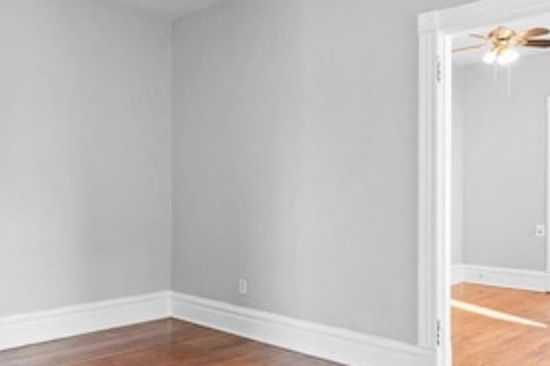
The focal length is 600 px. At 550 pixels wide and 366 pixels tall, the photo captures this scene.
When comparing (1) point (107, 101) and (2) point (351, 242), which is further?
(1) point (107, 101)

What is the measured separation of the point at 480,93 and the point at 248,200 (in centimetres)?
436

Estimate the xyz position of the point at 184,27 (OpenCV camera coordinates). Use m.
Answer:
(-0.86, -1.45, 5.47)

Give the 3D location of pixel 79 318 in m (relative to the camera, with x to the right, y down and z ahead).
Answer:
(-1.63, 1.13, 4.77)

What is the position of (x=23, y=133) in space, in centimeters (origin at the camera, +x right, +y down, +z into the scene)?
(-197, -39, 441)

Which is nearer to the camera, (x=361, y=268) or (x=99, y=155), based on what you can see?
(x=361, y=268)

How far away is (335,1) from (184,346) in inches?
110

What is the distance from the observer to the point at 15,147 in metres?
4.36

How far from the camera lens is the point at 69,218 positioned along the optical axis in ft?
15.5

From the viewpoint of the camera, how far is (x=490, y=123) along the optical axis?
8025 mm

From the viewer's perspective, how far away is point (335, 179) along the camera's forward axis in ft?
14.3

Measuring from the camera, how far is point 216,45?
5175 mm

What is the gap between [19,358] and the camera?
4.02m

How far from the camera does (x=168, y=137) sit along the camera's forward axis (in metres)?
5.58

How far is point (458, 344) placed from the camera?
495 cm

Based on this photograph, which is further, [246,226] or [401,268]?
[246,226]

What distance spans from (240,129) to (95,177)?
1300 millimetres

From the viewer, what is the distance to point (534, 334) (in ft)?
17.5

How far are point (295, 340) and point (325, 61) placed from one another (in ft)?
6.78

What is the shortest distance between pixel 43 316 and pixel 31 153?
4.26ft

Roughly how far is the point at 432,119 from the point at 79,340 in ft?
10.1
